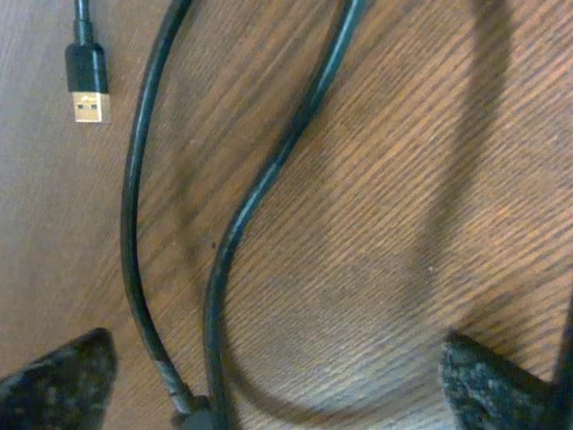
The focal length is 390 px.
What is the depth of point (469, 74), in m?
0.09
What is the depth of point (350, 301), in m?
0.12
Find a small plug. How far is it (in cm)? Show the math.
Location: (86, 59)
Endpoints: (66, 64), (104, 59)
Span in pixels = sqrt((104 - 66)^2 + (64 - 59)^2) = 38 px
Physical span: about 1.7 cm
Distance = focal length * physical span / span in pixels = 390 * 1.7 / 38 = 17.4 cm
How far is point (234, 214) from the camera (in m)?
0.14
